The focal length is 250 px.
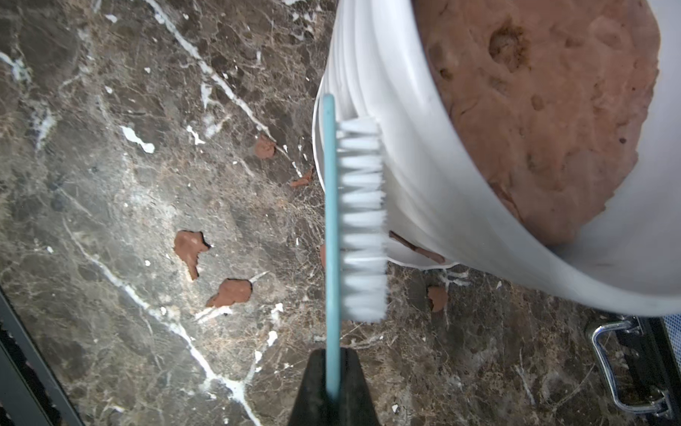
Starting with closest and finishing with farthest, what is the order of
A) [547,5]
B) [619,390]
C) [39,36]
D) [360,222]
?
[360,222], [547,5], [39,36], [619,390]

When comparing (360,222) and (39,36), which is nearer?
(360,222)

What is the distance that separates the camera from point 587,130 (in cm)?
13.5

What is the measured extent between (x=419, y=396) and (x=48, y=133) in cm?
39.1

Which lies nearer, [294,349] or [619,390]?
[294,349]

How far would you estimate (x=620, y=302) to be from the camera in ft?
0.276

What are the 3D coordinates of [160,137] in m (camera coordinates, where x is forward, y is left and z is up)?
(0.209, 0.154, 0.060)

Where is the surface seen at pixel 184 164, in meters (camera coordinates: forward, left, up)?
(0.212, 0.135, 0.039)

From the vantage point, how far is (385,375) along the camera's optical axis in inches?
9.63

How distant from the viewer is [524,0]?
131mm

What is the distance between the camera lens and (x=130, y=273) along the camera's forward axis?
0.204 metres

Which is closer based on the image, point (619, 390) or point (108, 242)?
point (108, 242)

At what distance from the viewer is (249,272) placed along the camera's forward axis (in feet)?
0.728

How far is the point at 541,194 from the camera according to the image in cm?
12.8

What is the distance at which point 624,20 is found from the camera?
143 mm

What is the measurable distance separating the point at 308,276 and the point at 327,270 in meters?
0.161

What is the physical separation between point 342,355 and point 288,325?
0.528 ft

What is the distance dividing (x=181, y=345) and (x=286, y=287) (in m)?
0.099

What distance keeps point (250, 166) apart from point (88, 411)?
0.231 meters

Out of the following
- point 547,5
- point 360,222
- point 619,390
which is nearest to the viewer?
point 360,222

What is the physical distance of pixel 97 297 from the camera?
0.200 meters

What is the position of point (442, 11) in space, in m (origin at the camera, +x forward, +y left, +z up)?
(0.118, -0.046, 0.086)

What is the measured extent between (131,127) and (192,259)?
115mm
